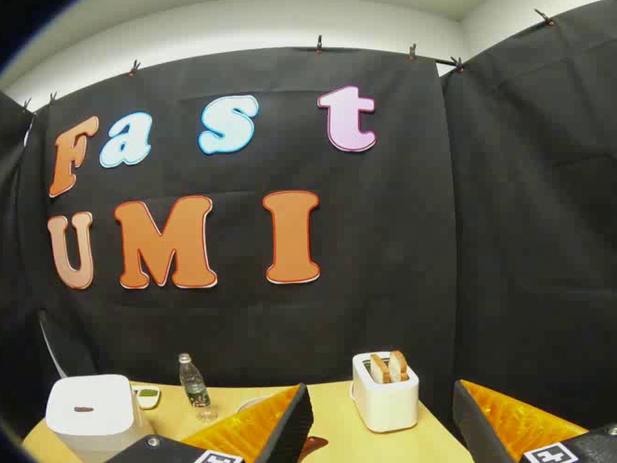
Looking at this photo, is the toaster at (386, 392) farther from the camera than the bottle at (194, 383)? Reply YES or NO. NO
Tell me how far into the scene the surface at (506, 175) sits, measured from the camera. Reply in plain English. From the viewpoint of this photo, the surface at (506, 175) is 0.718 m away.
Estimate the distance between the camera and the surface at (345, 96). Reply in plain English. The distance between the camera and the surface at (345, 96) comes out to 0.905 m.
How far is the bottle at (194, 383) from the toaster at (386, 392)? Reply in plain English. A string stretched from the bottle at (194, 383) to the toaster at (386, 392) would measure 0.443 m.
